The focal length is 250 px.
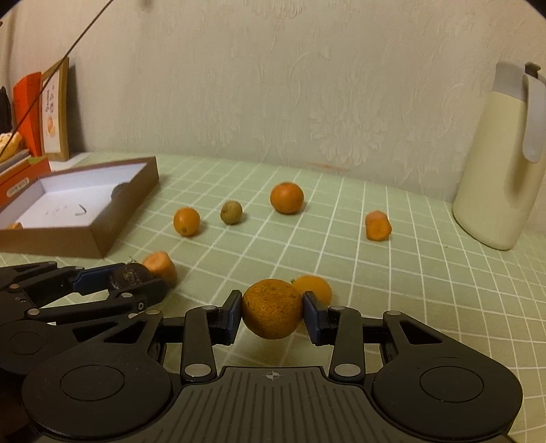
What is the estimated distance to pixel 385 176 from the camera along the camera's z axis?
0.427 meters

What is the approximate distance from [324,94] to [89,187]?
0.471 meters

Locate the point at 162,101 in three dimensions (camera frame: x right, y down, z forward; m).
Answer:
(-0.251, -0.304, 0.482)

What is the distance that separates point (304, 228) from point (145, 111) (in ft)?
1.634

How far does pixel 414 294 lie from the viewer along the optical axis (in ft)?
0.721

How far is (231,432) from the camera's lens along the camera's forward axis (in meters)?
0.038

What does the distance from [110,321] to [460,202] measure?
0.440 meters

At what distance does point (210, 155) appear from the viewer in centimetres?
52.6

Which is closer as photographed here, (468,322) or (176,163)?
(468,322)

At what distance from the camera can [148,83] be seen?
46.3 centimetres

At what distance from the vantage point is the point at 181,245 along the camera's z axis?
274 mm

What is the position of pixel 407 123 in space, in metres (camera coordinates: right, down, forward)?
(0.225, -0.188, 0.359)

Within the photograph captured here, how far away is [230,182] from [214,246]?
0.523 ft

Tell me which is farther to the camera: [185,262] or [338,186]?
[338,186]

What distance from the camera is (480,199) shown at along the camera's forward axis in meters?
0.268

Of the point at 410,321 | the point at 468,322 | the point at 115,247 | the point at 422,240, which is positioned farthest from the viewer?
the point at 422,240

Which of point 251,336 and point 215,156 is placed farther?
point 215,156

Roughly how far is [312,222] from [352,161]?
19.1cm

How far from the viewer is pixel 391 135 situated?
381 mm

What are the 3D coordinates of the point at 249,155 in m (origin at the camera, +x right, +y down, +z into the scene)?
(-0.048, -0.161, 0.496)

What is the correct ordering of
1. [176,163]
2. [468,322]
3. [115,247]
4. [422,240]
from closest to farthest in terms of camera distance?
[468,322] < [115,247] < [422,240] < [176,163]

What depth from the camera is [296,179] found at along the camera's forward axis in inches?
16.22

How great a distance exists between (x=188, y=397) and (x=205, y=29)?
550 millimetres
